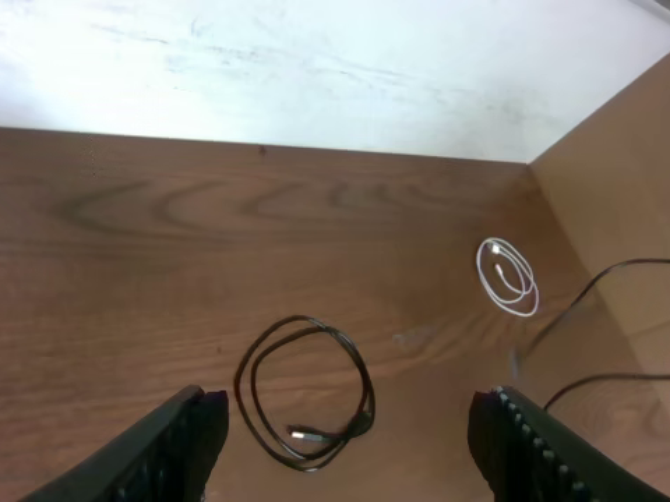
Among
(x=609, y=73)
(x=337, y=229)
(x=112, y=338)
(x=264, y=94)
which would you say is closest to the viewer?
(x=112, y=338)

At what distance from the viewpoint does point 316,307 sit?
55.7cm

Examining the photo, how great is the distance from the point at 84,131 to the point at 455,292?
0.536m

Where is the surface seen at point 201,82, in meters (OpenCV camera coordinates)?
(-0.149, -0.189, 0.514)

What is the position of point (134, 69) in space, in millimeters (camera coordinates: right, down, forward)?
(-205, -187, 470)

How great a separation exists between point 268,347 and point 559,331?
52.9cm

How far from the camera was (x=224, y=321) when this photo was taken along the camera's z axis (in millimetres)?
493

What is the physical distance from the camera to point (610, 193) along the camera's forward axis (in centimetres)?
86.6

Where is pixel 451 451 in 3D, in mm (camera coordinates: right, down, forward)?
(143, 246, 549)

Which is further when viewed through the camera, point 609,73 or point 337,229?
point 609,73

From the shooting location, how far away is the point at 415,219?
0.725 metres

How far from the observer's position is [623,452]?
0.695 m

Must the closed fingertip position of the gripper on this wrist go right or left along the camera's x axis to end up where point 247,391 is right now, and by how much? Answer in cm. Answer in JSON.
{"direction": "left", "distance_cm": 9.2}

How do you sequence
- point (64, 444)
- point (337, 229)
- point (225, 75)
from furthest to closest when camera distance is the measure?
point (337, 229), point (225, 75), point (64, 444)

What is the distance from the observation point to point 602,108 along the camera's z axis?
0.869 meters

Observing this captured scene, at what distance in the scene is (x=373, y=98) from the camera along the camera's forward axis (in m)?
0.634

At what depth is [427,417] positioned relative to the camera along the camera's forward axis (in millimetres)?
557

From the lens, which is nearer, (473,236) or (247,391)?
(247,391)

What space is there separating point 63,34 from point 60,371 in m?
0.302

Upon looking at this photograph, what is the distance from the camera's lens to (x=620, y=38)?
2.272ft

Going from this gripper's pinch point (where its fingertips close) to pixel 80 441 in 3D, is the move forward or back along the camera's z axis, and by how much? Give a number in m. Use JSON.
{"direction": "forward", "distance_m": 0.288}

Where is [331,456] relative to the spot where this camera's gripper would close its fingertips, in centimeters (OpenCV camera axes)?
(-0.6, 18.1, 37.6)

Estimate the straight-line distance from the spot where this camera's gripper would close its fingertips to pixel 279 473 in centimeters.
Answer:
39.9

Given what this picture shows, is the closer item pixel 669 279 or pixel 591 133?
pixel 669 279

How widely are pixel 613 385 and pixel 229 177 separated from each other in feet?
2.376

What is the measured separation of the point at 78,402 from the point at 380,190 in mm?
492

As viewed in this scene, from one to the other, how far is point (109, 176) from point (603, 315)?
87.2 cm
